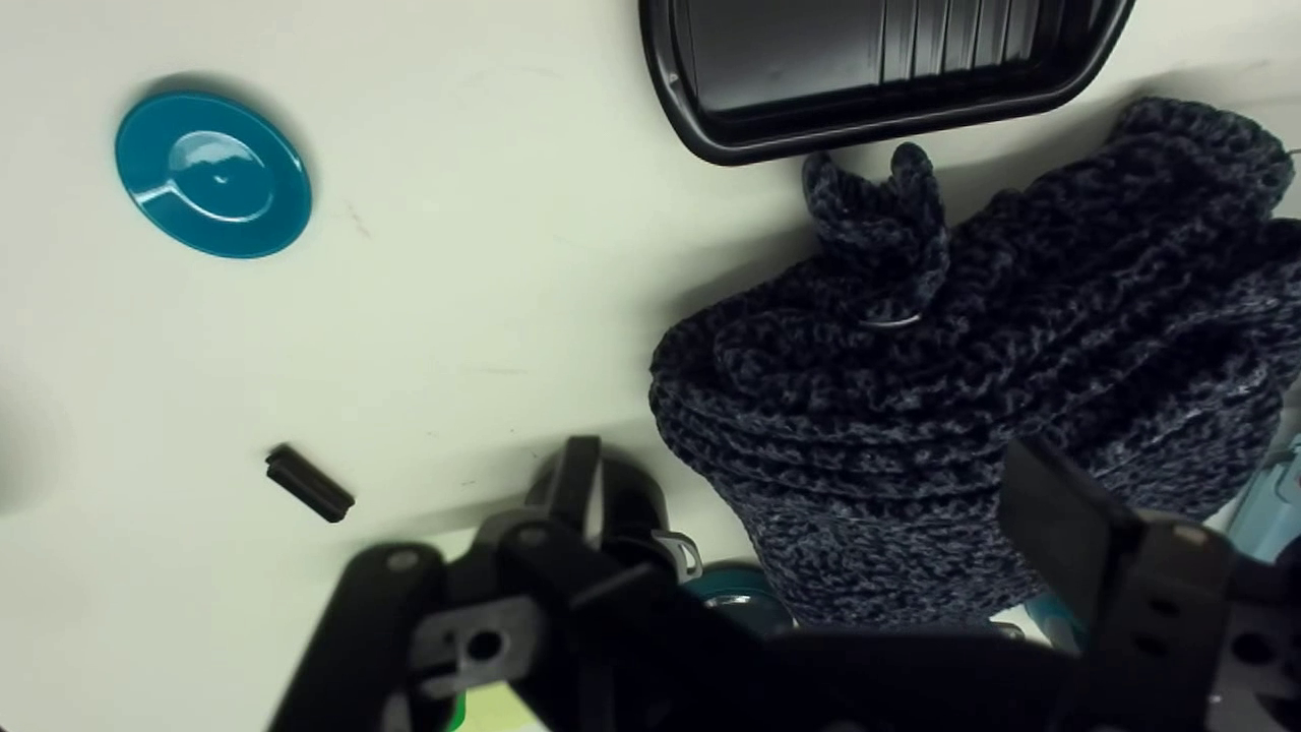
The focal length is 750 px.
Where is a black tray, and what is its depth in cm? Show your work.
Location: (781, 59)
Edges: (653, 83), (1089, 83)
Apparent size = 1089 − 653 = 436 px
Real size ≈ 23.9 cm
Distance = focal length × real size ÷ apparent size = 750 × 23.9 ÷ 436 = 41.1 cm
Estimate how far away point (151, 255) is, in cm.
44.5
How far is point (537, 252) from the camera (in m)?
0.47
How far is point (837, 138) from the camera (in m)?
0.41
